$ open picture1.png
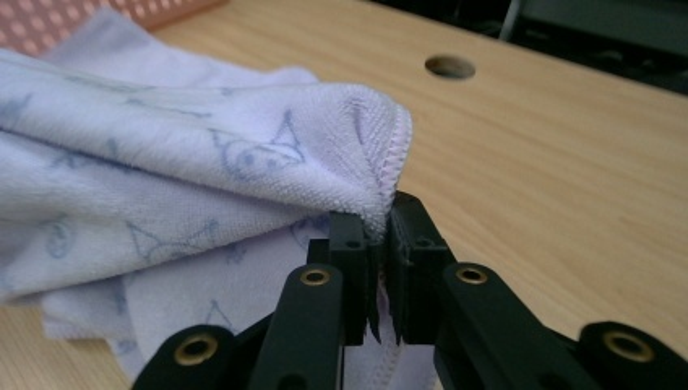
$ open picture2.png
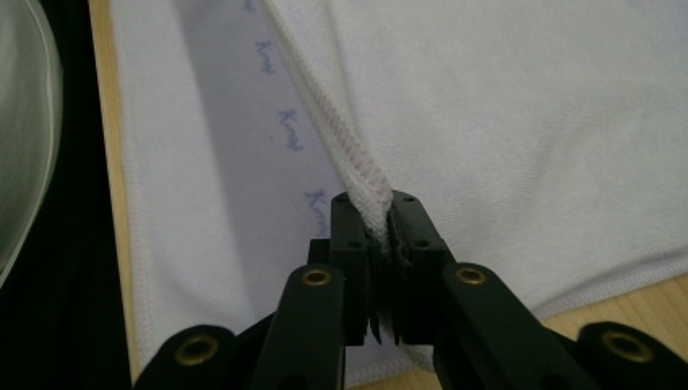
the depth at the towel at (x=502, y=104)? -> 20.5cm
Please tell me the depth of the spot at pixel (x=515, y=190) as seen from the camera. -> 18.4cm
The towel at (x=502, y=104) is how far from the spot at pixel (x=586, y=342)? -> 16.9cm
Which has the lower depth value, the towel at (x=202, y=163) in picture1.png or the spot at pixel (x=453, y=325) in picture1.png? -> The spot at pixel (x=453, y=325) in picture1.png
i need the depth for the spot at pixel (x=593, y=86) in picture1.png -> 32.8cm
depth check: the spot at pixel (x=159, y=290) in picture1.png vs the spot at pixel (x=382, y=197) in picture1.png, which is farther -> The spot at pixel (x=159, y=290) in picture1.png
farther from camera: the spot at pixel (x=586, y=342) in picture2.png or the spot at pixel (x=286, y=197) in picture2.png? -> The spot at pixel (x=286, y=197) in picture2.png
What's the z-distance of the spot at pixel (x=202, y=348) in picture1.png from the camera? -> 5.8cm
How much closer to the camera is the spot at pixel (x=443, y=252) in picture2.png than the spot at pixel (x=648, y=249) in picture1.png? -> 12.8cm
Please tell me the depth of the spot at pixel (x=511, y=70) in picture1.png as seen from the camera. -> 34.4cm
